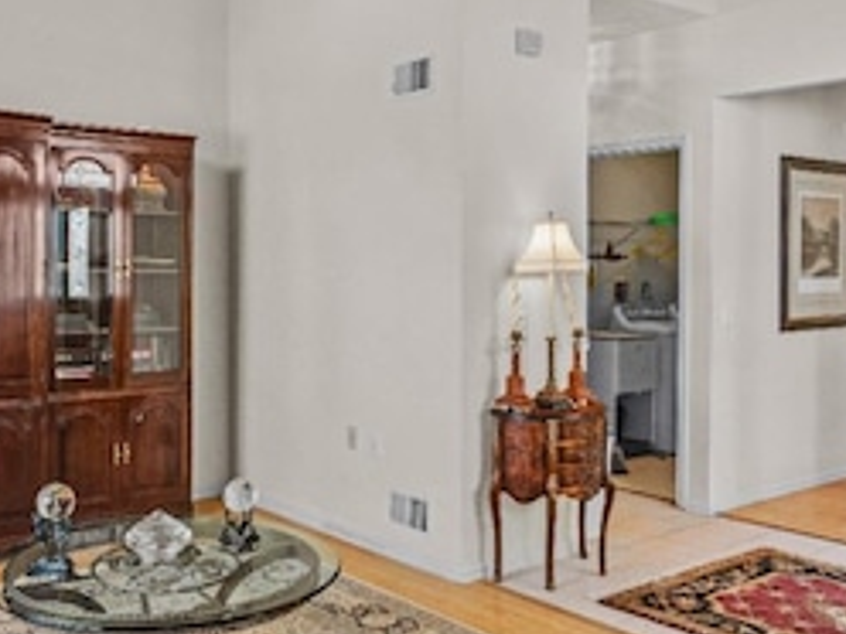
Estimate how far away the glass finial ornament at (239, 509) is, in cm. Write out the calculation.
Edge pixels: (240, 475), (240, 552)
Real size ≈ 25.0 cm
Size in pixels = 552 - 475 = 77 px
Focal length ≈ 980 px
Distance = focal length · real size / size in pixels = 980 · 25.0 / 77 = 318.2 cm
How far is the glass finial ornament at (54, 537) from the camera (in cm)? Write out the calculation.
Edge pixels: (54, 481), (50, 580)
Real size ≈ 29.8 cm
Size in pixels = √((54 - 50)² + (580 - 481)²) = 99 px
Distance = focal length · real size / size in pixels = 980 · 29.8 / 99 = 295.0 cm
